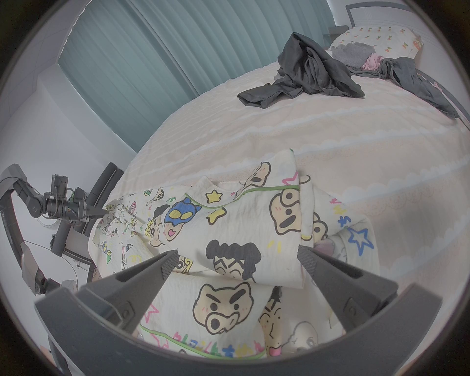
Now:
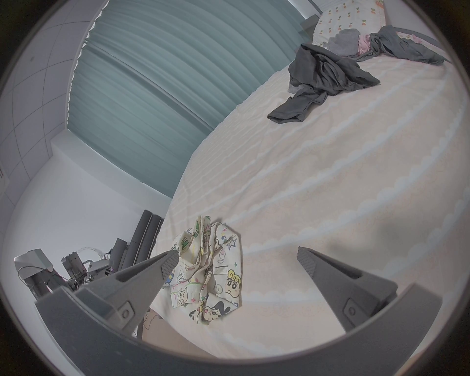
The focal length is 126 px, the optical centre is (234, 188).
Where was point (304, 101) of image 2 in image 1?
[274, 90]
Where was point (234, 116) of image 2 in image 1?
[220, 89]
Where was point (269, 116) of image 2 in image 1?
[239, 95]
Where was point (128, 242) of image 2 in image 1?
[88, 193]
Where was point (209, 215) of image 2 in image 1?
[152, 177]
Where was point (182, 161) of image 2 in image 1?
[160, 120]
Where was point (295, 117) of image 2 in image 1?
[258, 102]
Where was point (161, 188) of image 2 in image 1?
[132, 143]
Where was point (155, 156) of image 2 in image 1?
[133, 108]
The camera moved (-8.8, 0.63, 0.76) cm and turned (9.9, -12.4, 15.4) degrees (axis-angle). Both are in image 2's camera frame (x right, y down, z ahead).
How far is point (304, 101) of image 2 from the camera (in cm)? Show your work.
In image 1: (274, 90)
Lens distortion: too large to triangulate
Estimated depth: about 26.5 cm
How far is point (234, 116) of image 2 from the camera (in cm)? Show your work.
In image 1: (220, 89)
Lens distortion: too large to triangulate
Estimated depth: about 88.1 cm
